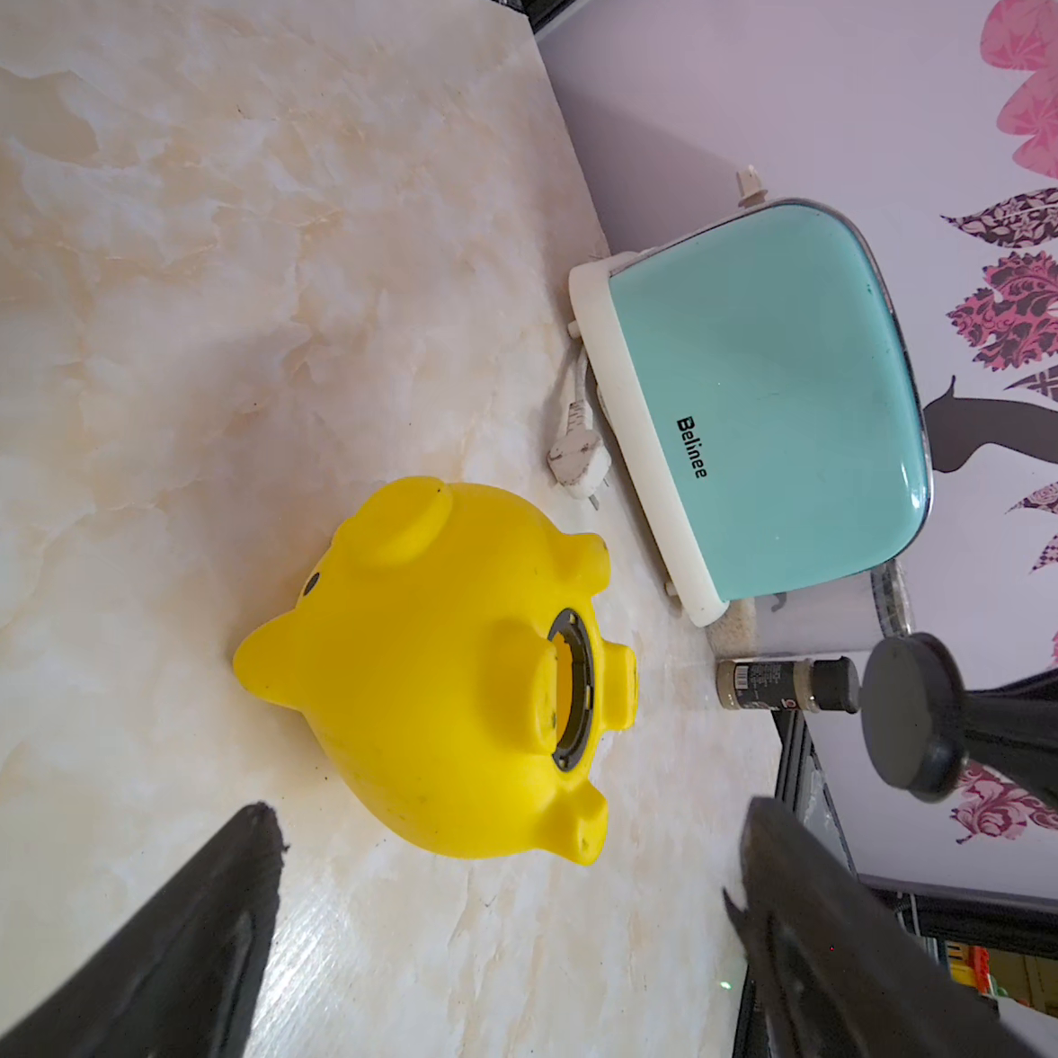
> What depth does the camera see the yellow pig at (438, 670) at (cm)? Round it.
16cm
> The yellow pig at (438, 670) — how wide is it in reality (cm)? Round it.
11cm
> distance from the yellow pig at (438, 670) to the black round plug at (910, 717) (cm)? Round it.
12cm
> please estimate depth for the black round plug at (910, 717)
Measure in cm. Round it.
15cm
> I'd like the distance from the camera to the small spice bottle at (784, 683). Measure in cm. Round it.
51cm
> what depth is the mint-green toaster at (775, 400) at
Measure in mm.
407mm
